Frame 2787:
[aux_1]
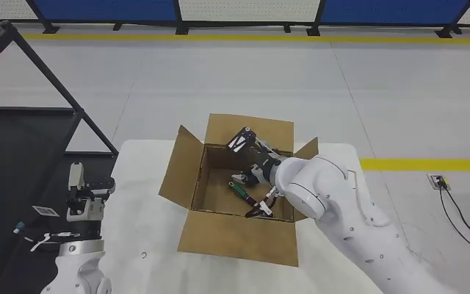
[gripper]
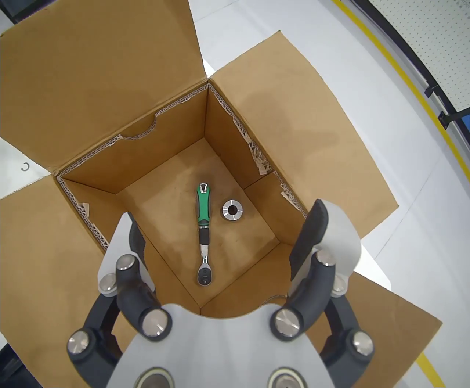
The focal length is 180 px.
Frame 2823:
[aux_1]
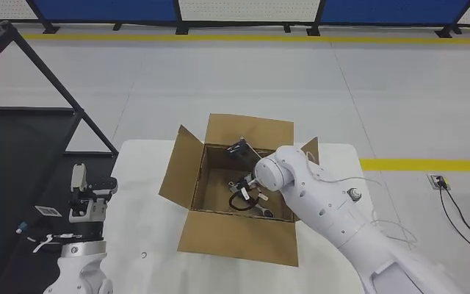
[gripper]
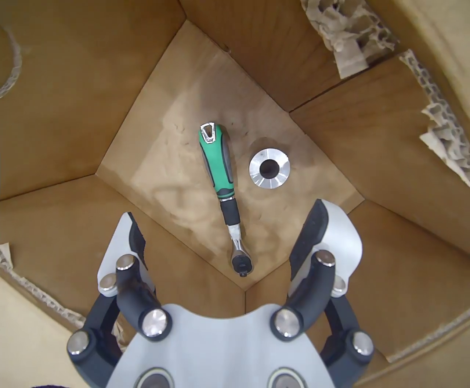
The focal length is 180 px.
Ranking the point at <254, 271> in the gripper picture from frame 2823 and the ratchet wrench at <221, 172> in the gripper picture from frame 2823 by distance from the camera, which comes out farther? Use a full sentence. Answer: I think the point at <254, 271> in the gripper picture from frame 2823.
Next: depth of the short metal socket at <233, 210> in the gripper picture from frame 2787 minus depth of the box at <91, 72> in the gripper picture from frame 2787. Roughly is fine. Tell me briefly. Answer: 18cm behind.
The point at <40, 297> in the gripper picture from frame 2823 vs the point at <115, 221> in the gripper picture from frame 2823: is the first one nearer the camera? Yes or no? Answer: yes
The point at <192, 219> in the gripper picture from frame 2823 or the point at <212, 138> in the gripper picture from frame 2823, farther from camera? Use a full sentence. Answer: The point at <192, 219> in the gripper picture from frame 2823 lies farther out.
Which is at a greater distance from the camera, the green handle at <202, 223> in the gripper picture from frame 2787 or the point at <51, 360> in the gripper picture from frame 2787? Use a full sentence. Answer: The green handle at <202, 223> in the gripper picture from frame 2787 is farther.
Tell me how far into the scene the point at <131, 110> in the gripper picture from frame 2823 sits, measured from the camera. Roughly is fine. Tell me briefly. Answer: Depth: 21cm.
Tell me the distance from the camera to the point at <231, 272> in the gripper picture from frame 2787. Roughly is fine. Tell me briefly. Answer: Looks like 37cm.
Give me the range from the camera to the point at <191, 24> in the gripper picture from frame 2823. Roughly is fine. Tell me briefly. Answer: Looks like 17cm.
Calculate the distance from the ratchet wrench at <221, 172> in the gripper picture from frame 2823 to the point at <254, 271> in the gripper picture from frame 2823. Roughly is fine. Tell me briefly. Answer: About 16cm.
